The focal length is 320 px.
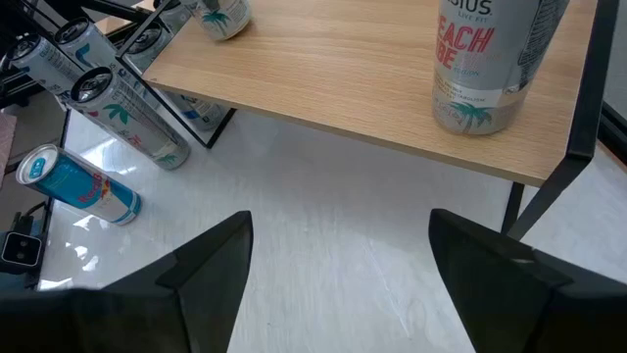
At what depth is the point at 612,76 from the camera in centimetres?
37.3

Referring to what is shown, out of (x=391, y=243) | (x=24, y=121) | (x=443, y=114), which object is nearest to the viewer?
(x=443, y=114)

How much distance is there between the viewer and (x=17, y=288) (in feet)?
1.397

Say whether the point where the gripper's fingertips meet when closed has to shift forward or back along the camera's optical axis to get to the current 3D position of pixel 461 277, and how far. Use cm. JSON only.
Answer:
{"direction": "back", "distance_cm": 2.1}

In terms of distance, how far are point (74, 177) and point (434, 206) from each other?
41.2 cm

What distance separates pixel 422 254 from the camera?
33.4cm

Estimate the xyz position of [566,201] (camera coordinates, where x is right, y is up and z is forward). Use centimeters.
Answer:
(26.2, -2.5, 32.2)

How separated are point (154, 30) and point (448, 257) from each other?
1.393 ft

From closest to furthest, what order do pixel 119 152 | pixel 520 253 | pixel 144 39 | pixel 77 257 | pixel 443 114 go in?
pixel 520 253, pixel 443 114, pixel 144 39, pixel 77 257, pixel 119 152

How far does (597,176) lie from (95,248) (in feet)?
2.047

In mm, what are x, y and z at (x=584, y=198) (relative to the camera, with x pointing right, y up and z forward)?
(278, -22, 319)

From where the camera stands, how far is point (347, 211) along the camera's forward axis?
0.379 metres

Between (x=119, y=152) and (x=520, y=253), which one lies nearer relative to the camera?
(x=520, y=253)

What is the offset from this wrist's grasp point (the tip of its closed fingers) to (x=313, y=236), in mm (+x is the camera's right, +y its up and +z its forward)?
(-8, -52, 266)

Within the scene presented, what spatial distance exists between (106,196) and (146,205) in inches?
2.56

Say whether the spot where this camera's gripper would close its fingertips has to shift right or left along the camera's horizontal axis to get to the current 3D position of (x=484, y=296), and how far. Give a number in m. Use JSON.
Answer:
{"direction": "right", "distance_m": 0.033}

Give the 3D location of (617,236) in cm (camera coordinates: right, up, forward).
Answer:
(28.9, -5.6, 29.6)

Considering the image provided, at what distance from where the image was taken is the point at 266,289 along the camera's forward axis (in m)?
0.359

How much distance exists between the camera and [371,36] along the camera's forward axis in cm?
29.2

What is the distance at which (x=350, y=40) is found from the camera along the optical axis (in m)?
0.297

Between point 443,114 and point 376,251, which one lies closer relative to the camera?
point 443,114

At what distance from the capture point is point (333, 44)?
301 mm

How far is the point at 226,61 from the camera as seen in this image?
33.0 cm

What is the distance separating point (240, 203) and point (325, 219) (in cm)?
12.0

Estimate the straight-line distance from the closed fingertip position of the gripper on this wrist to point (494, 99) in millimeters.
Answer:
139

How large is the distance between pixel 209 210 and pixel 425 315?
0.962 ft

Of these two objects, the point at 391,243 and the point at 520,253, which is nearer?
the point at 520,253
